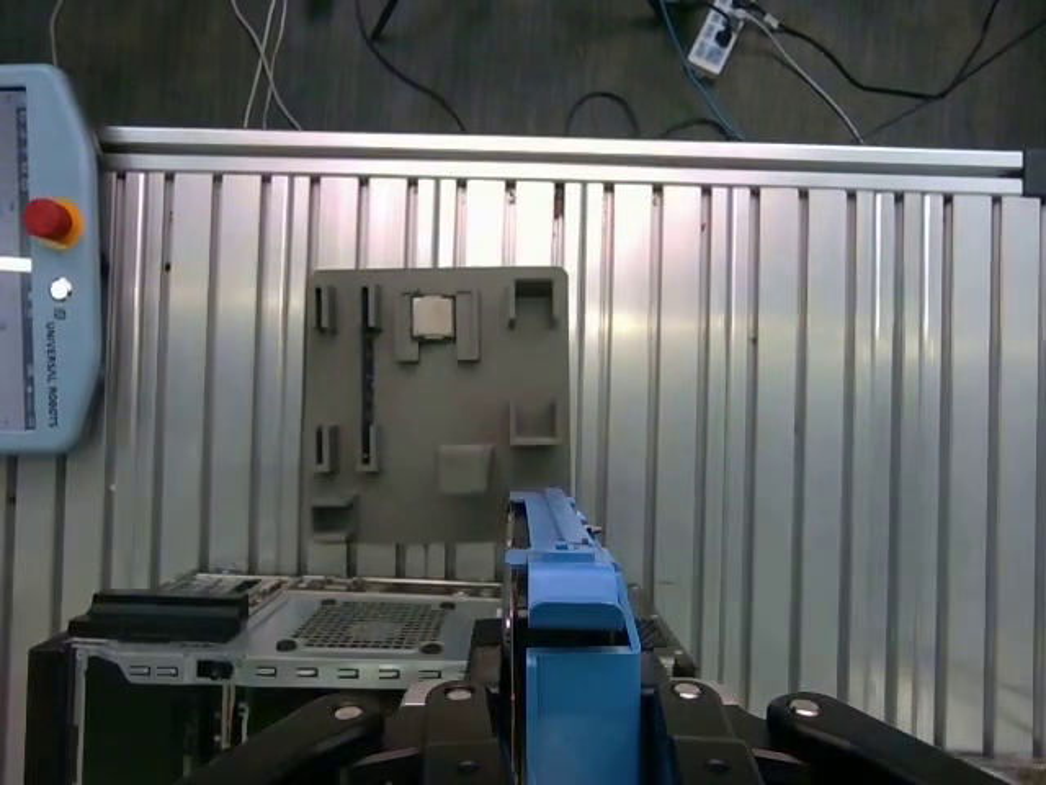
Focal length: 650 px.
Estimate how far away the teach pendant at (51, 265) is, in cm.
49.5
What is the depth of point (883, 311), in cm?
52.8
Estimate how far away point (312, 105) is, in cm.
138.3
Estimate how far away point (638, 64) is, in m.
1.380
